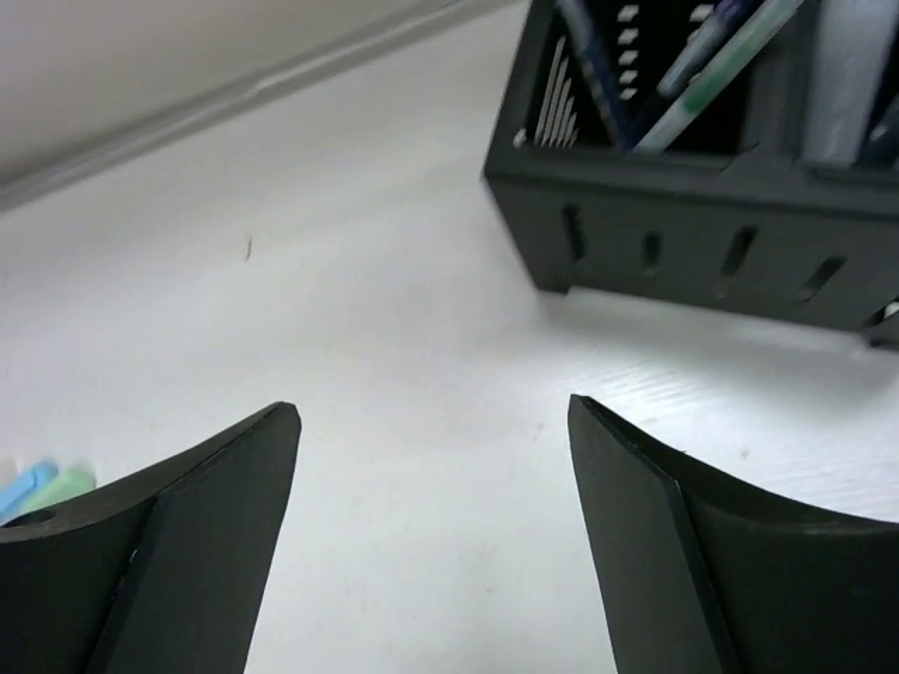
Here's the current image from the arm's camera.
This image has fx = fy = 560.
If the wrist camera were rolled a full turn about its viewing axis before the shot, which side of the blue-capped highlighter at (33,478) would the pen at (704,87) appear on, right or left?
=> right
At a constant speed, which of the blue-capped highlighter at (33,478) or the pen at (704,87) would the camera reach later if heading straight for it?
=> the blue-capped highlighter
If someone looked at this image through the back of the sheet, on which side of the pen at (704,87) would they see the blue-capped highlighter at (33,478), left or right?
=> right
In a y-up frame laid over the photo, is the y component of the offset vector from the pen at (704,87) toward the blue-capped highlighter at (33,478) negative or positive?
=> negative
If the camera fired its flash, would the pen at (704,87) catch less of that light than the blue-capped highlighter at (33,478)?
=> no
